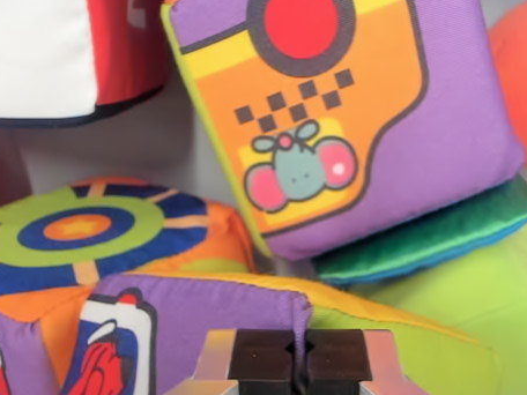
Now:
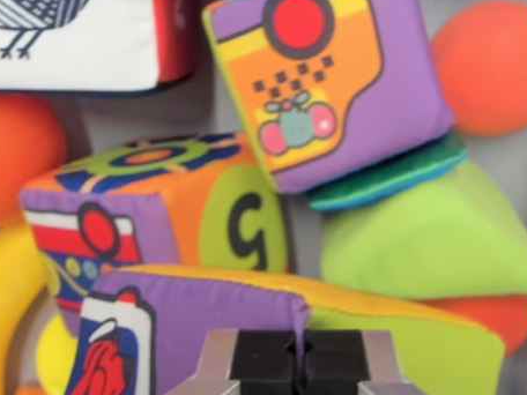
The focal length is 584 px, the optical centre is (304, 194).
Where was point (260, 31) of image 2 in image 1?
[245, 35]
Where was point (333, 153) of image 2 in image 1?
[352, 208]
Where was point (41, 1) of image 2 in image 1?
out of view
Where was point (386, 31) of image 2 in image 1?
[431, 34]
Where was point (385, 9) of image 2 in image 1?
[430, 2]
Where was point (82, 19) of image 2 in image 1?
out of view
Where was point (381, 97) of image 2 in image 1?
[423, 130]
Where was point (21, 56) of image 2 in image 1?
out of view
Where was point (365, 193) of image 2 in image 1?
[395, 260]
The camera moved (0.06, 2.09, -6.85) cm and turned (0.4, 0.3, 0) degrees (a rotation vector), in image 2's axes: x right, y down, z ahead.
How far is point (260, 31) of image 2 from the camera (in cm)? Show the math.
Match in image 1: (245, 35)
Lens distortion: small
With the camera's turn undone = (245, 35) rotated by (-0.4, -0.3, 0) degrees = (242, 39)
Parallax in x = 242 − 260 = -18 px
Pixels from centre = 242 − 304 = -62 px
Depth = (focal length × move right − pixels from centre × move ahead) / parallax = (584 × 0.06 − (-62) × (-6.85)) / (-18) = (35.04 − 424.7) / (-18) = -389.66 / (-18) = 21.6 cm
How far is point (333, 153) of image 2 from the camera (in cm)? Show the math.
Match in image 1: (352, 208)
Lens distortion: small
With the camera's turn undone = (352, 208) rotated by (-0.4, -0.3, 0) degrees = (349, 212)
Parallax in y = 212 − 153 = 59 px
Pixels from centre = 212 − 194 = 18 px
Depth = (focal length × move down − pixels from centre × move ahead) / parallax = (584 × 2.09 − 18 × (-6.85)) / 59 = (1220.56 − (-123.3)) / 59 = 1343.86 / 59 = 22.8 cm
